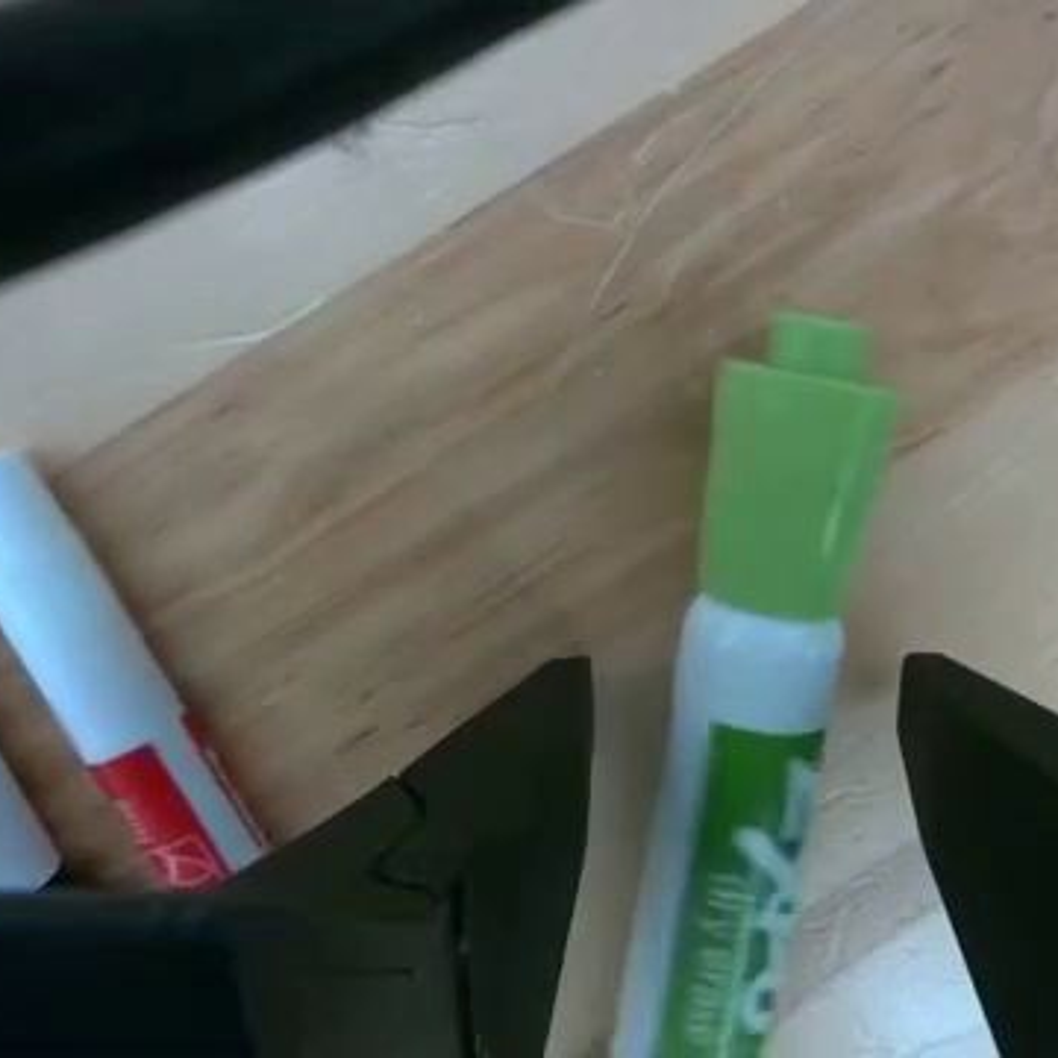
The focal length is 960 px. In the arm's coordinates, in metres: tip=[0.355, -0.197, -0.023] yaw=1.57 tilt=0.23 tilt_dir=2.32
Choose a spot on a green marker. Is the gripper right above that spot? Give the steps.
Green marker: pixel (756, 692)
Going straight down, the gripper lands at: (755, 704)
Gap right in the picture: about -0.006 m
Gap up in the picture: about 0.010 m
Picture right, in the arm's axes = (cos(yaw), sin(yaw)) = (cos(1.57), sin(1.57)) = (0.001, 1.000)
Picture up, in the arm's axes = (-sin(yaw), cos(yaw)) = (-1.000, 0.001)
Move = gap right * picture right + gap up * picture up = -0.006 * (0.001, 1.000) + 0.010 * (-1.000, 0.001) = (-0.010, -0.006) m
New position = tip + move = (0.355, -0.197) + (-0.010, -0.006) = (0.345, -0.203) m
Distance to move = sqrt((-0.010)^2 + (-0.006)^2) = 0.012 m
Lined up (within 0.02 m)? 0.012 < 0.02, so yes
